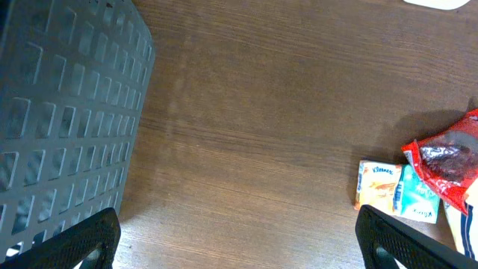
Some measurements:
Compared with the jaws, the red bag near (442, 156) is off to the right.
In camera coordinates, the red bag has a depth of thirty-three centimetres.
